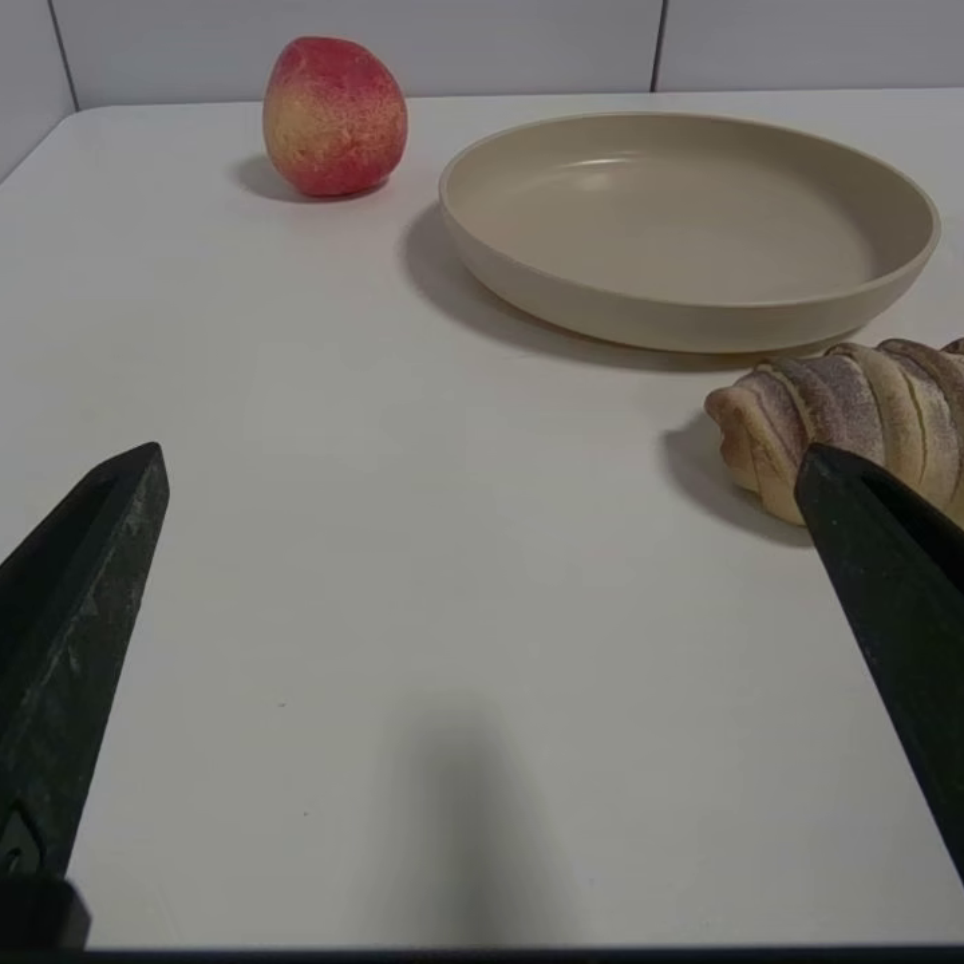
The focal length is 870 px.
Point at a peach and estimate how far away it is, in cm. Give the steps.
Location: (331, 102)
Edge pixels: (263, 116), (406, 116)
Apparent size = 406 - 263 = 143 px
Real size ≈ 7.2 cm
Depth = focal length × real size / apparent size = 870 × 7.2 / 143 = 43.8 cm
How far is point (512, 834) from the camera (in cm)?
19.0
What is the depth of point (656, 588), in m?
0.242
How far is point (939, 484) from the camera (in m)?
0.235
